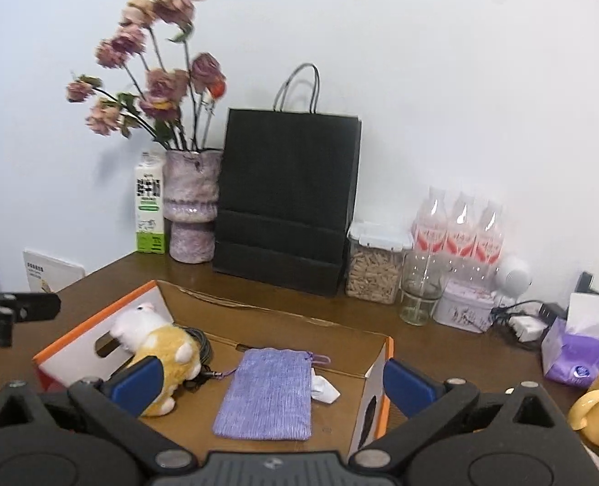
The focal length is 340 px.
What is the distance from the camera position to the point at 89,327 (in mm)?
321

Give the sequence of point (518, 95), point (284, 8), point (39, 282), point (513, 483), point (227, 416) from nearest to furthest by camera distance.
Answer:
point (513, 483) < point (227, 416) < point (518, 95) < point (284, 8) < point (39, 282)

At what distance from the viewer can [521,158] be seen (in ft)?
1.85

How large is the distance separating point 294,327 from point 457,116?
0.51 metres

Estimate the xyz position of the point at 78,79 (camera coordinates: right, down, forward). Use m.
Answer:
(-0.460, -0.369, 0.553)

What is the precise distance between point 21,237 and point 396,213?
137.3 cm

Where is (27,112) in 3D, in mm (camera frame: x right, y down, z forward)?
(-970, -517, 871)

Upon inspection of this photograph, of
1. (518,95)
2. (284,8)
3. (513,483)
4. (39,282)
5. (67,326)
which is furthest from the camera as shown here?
(39,282)

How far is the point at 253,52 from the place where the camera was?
65.3 centimetres

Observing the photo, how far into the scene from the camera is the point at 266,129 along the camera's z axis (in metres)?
0.59

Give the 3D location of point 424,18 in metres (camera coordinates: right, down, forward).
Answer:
(0.258, -0.460, 0.540)

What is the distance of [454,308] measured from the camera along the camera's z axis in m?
0.55

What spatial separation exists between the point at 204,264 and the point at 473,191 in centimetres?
58.1

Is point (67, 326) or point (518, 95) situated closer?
point (67, 326)

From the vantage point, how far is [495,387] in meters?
0.40

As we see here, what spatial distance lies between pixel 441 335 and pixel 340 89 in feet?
1.64

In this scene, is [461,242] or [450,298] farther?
[461,242]

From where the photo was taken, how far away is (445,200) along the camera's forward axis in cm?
61.1

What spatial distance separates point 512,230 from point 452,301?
22.3 centimetres

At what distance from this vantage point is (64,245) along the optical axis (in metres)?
0.96

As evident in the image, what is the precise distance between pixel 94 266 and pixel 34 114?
0.62 m

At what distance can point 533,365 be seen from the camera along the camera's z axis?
44.9 cm

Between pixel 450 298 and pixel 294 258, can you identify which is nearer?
pixel 450 298
